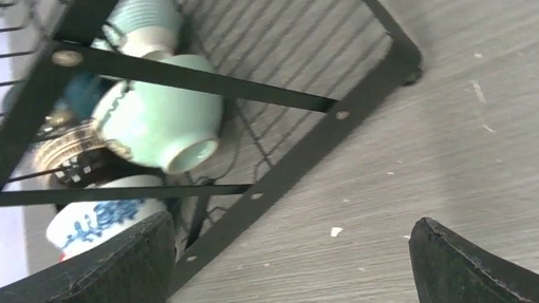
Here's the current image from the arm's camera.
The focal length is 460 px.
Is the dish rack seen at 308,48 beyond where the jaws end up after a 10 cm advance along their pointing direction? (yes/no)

Yes

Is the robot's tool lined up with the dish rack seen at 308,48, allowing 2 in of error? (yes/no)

No

